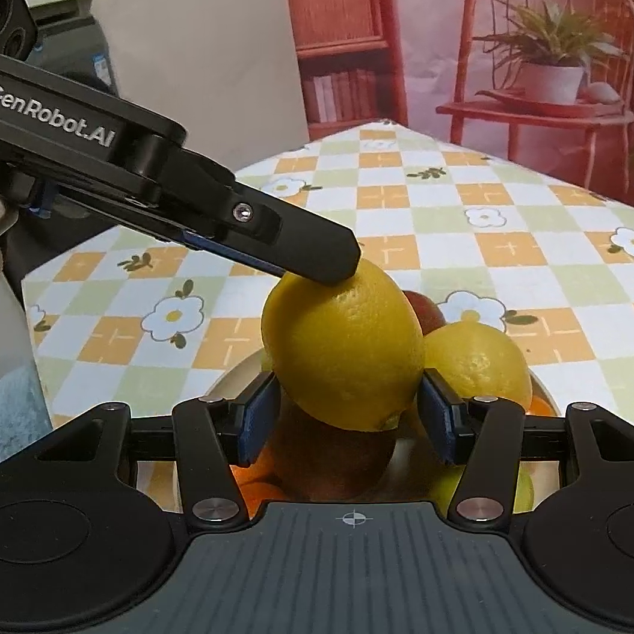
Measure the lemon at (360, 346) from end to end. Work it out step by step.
Actual size ≈ 4.5 cm
Endpoints: (272, 364), (421, 334)
Size in the image = √((421 − 272)² + (364 − 334)²) = 152 px
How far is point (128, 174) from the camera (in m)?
0.086
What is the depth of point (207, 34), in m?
1.095
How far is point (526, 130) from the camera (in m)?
0.886
